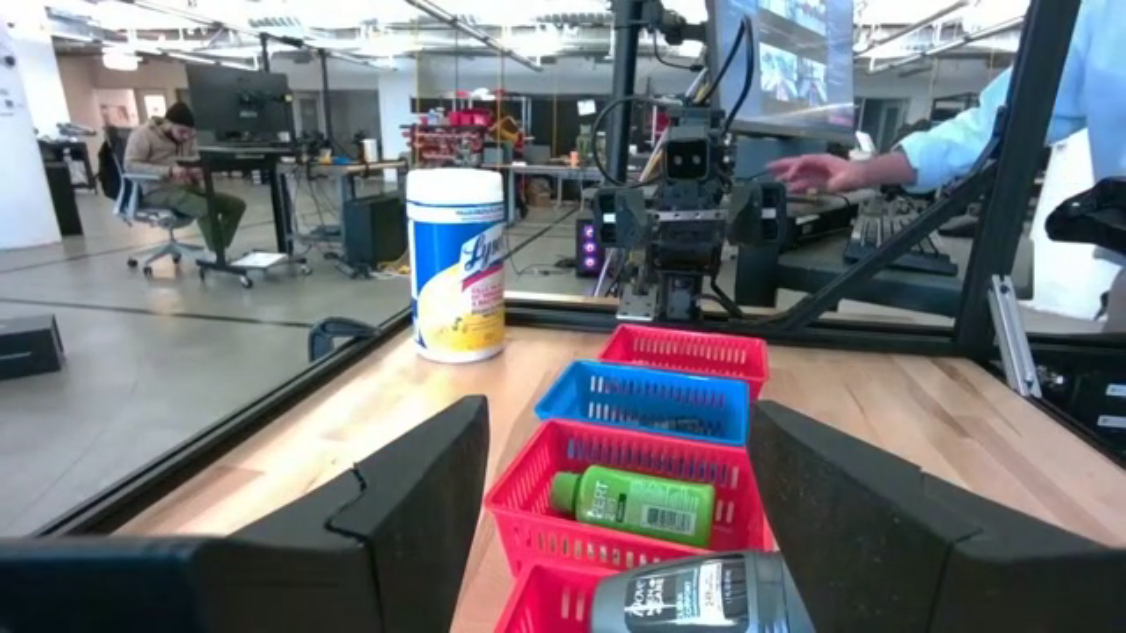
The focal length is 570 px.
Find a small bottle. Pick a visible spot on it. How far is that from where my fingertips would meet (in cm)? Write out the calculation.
Where the fingertips would meet: at (620, 421), depth: about 11.0 cm
Small bottle: at (651, 507), depth: about 33.6 cm
Ahead = object depth - fingertip depth = 33.6 - 11.0 = 22.6 cm
Right of the fingertips: about 4.0 cm
Down from the fingertips: about 9.1 cm
Distance = sqrt(ahead^2 + right^2 + down^2) = sqrt(22.6^2 + 4.0^2 + 9.1^2) = 24.7 cm
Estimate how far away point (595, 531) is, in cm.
29.5
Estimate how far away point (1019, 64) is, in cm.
56.6
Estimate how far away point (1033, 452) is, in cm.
47.0
